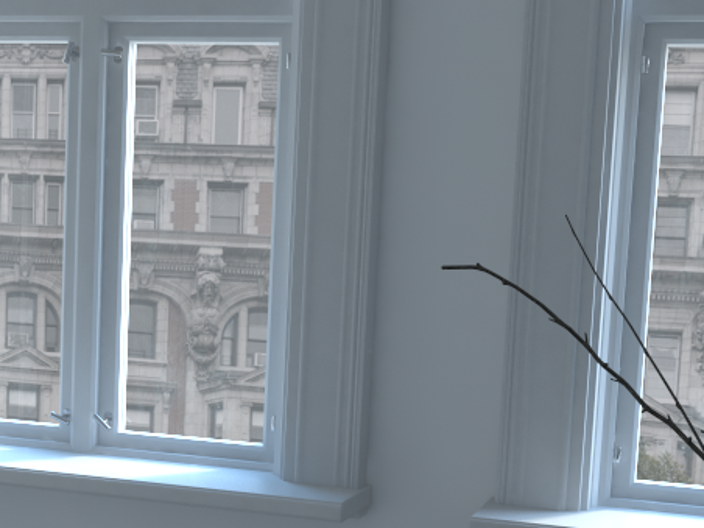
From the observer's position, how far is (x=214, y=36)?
3.15 m

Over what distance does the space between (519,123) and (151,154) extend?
892mm

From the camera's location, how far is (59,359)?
330 cm

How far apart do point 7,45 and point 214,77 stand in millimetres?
535

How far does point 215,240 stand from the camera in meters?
3.18

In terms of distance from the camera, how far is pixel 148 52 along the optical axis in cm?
322

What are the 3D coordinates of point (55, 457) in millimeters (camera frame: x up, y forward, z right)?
(-445, 3148, -685)

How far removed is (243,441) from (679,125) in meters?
1.19

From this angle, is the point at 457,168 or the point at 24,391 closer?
the point at 457,168

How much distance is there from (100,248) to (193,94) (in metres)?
0.42

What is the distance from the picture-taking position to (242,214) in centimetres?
316

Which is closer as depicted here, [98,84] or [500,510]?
[500,510]

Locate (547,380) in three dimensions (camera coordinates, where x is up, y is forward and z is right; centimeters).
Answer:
(-24, 282, 40)

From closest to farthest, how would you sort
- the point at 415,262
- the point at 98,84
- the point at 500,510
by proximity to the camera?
the point at 500,510 → the point at 415,262 → the point at 98,84

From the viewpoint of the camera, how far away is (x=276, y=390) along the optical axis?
3.12 meters

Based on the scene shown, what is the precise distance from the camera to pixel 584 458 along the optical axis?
283cm

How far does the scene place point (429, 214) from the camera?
2.95 metres

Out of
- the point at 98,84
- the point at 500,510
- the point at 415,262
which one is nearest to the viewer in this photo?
the point at 500,510

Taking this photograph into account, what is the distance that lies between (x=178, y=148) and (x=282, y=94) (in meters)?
0.29

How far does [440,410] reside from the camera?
295 centimetres

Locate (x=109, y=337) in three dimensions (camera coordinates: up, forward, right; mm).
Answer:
(-172, 3231, -569)

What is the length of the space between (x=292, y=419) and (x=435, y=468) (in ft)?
1.07

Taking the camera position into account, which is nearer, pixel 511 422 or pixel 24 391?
pixel 511 422
